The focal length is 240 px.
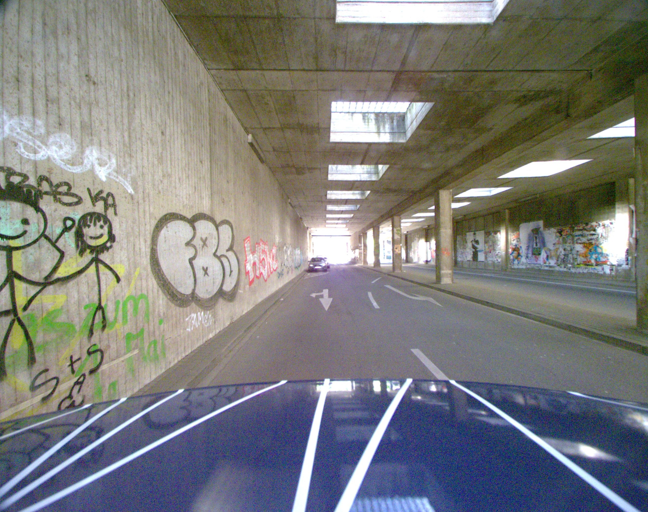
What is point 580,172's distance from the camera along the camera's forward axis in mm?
10210

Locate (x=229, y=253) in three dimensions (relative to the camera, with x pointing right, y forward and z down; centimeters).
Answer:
(-212, 545, -4)

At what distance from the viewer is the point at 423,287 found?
10794 mm

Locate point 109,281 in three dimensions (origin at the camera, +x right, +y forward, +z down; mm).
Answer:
(-2120, 2432, 253)

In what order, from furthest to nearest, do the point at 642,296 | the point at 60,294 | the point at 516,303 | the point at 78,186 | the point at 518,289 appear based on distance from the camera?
1. the point at 518,289
2. the point at 516,303
3. the point at 642,296
4. the point at 78,186
5. the point at 60,294

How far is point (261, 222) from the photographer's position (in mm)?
8273

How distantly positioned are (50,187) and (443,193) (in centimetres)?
1134

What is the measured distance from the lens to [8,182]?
169 centimetres

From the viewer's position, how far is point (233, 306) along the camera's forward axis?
5.58 metres

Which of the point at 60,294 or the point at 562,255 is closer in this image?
the point at 60,294

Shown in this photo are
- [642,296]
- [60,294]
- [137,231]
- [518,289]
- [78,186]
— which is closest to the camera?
[60,294]

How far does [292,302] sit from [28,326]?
23.5 feet

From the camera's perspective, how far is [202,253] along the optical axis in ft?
14.0

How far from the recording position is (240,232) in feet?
20.3

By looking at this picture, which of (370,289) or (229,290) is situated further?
(370,289)

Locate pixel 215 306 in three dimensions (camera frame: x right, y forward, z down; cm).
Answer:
(-208, 469, 97)

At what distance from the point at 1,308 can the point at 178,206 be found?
222 centimetres

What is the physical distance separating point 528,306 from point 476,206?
13.7m

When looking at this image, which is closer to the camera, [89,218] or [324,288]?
[89,218]

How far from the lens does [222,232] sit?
510 centimetres

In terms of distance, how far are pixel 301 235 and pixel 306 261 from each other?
6.26 m

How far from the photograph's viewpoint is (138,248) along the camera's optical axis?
111 inches

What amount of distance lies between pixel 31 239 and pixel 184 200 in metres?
2.07
